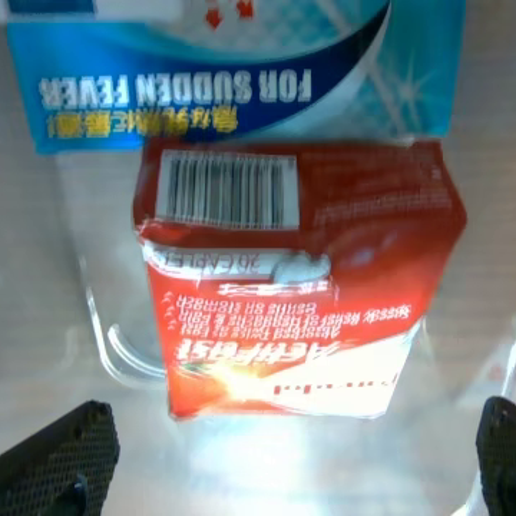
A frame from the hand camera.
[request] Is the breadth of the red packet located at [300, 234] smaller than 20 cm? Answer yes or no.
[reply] Yes.
